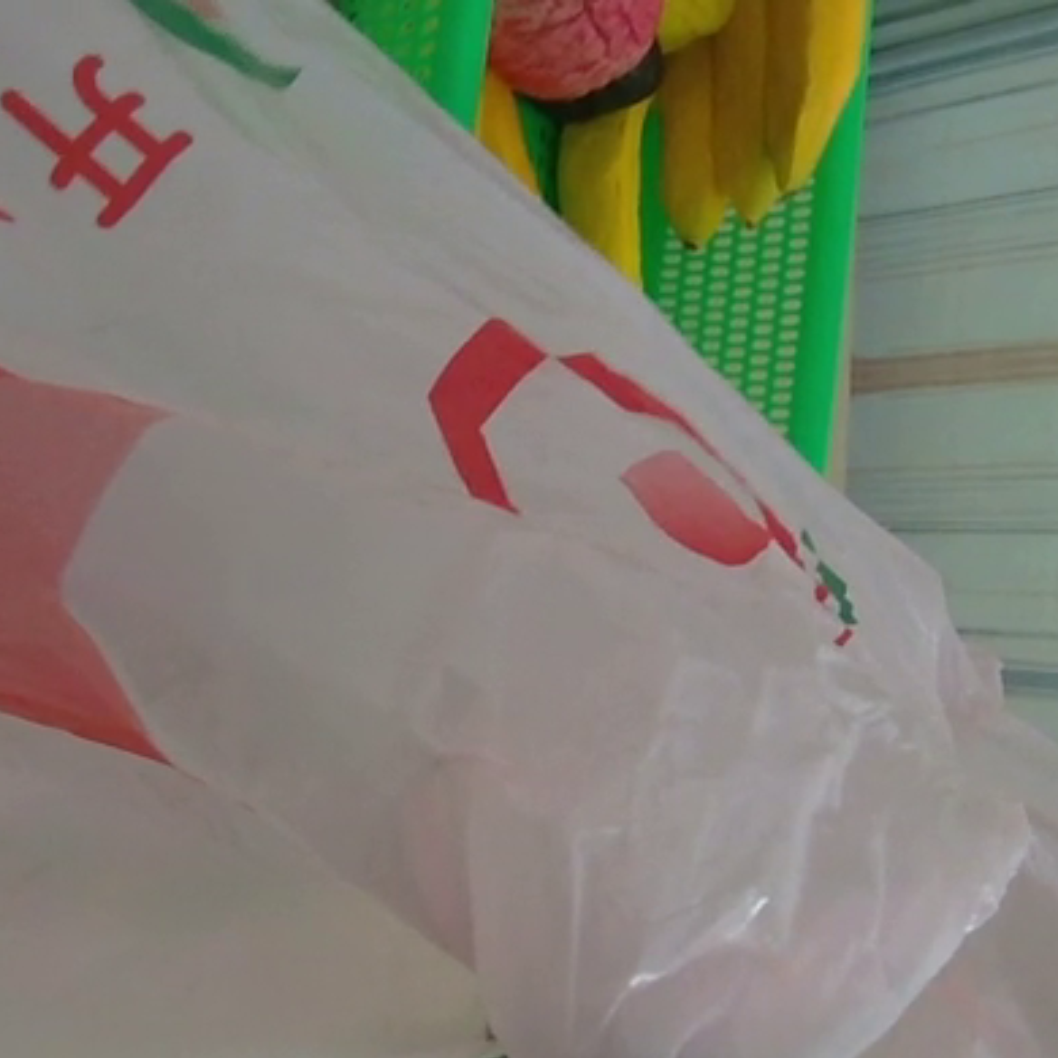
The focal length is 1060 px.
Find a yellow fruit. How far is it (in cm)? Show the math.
Location: (801, 55)
Edge pixels: (766, 96), (850, 96)
Span in the image = 850 − 766 = 84 px
Actual span ≈ 3.4 cm
Depth = focal length × actual span / span in the image = 1060 × 3.4 / 84 = 42.9 cm
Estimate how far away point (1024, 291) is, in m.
0.747
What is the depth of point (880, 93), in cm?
79.4
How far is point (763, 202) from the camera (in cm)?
46.3
